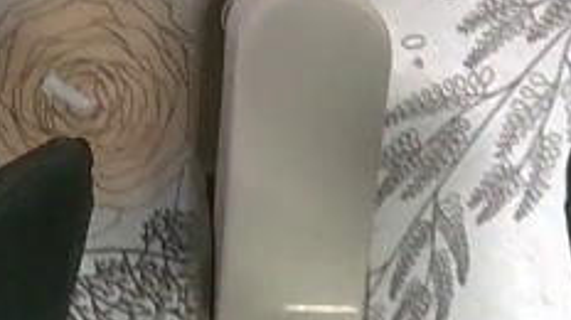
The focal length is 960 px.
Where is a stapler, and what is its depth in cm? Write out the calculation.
Position in the image: (294, 153)
Endpoints: (217, 151), (379, 162)
Size in pixels = √((379 − 217)² + (162 − 151)²) = 162 px
Real size ≈ 2.7 cm
Depth = focal length × real size ÷ size in pixels = 960 × 2.7 ÷ 162 = 16.0 cm
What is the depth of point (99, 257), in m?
0.166
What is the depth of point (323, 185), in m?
0.157
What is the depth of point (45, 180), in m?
0.127
